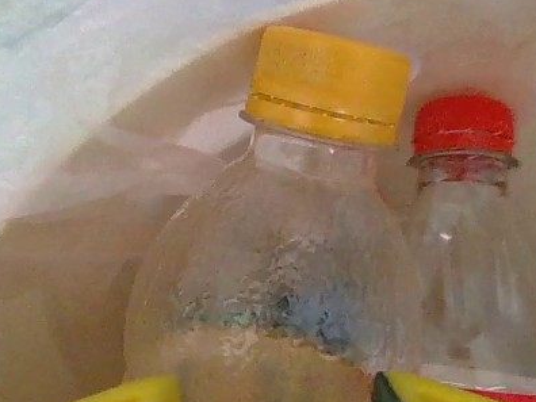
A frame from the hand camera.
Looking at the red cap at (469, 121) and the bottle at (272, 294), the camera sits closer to the bottle.
